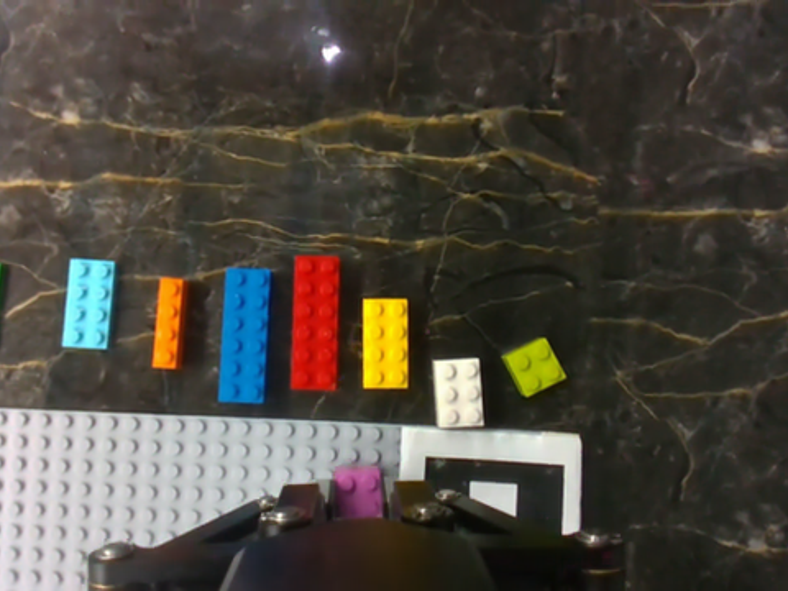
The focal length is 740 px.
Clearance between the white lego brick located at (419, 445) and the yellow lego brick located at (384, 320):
0.6 inches
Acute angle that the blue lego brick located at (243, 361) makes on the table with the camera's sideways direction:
88 deg
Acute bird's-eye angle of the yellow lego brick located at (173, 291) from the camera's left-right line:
87 deg
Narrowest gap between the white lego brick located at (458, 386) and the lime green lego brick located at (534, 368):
0.4 inches
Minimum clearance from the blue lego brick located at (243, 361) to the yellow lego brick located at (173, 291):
0.5 inches
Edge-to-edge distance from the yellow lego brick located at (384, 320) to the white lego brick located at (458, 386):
0.4 inches
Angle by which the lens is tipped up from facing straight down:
4 deg
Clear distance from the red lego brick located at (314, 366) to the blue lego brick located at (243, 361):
0.3 inches
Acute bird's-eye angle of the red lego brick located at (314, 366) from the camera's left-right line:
88 deg
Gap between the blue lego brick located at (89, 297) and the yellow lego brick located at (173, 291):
0.7 inches
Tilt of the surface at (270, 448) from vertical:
89 deg
